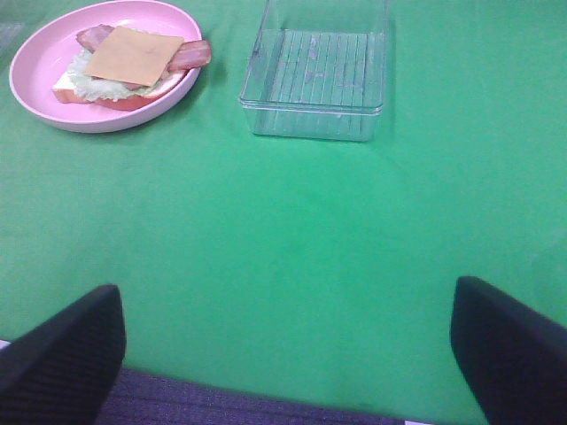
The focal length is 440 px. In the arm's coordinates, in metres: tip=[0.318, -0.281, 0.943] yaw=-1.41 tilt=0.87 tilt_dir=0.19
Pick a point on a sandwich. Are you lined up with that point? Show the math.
Sandwich: pixel (125, 66)
Where the gripper would land if lowered straight down: (285, 390)
Error right in the picture ≈ -0.154 m
Error up in the picture ≈ 0.293 m
Picture right, in the arm's axes = (cos(yaw), sin(yaw)) = (cos(-1.41), sin(-1.41)) = (0.160, -0.987)
Picture up, in the arm's axes = (-sin(yaw), cos(yaw)) = (0.987, 0.160)
Move = error right * picture right + error up * picture up = -0.154 * (0.160, -0.987) + 0.293 * (0.987, 0.160) = (0.265, 0.199) m
Target = tip + move = (0.318, -0.281) + (0.265, 0.199) = (0.583, -0.082) m
Distance to move = sqrt(0.265^2 + 0.199^2) = 0.331 m
Lined up (within 0.02 m)? 0.331 >= 0.02, so no
